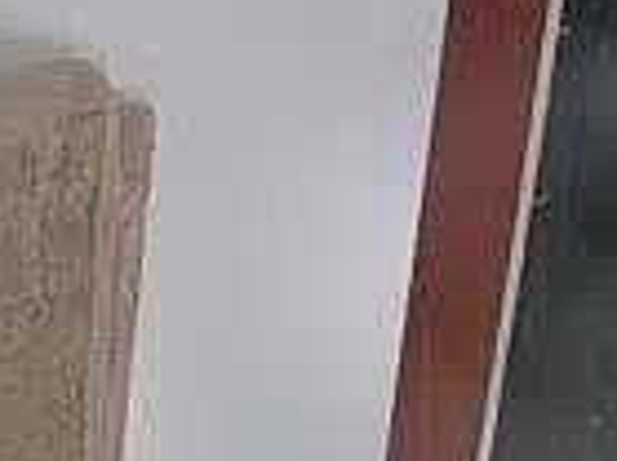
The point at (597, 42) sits three thousand three hundred ten millimetres from the camera.
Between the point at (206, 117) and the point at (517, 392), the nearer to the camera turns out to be the point at (206, 117).
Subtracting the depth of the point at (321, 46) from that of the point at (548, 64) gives two thousand five hundred seventy-seven millimetres.
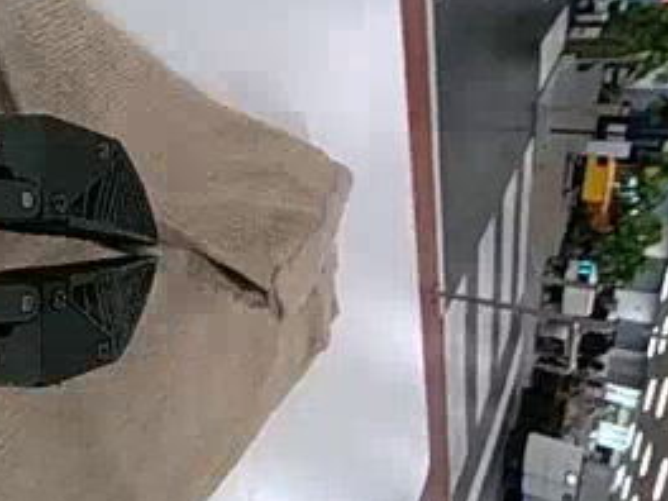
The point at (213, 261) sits two hundred ninety-six millimetres from the camera.
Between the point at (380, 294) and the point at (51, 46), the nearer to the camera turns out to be the point at (51, 46).
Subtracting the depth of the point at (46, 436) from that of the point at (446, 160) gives three thousand three hundred forty-seven millimetres.
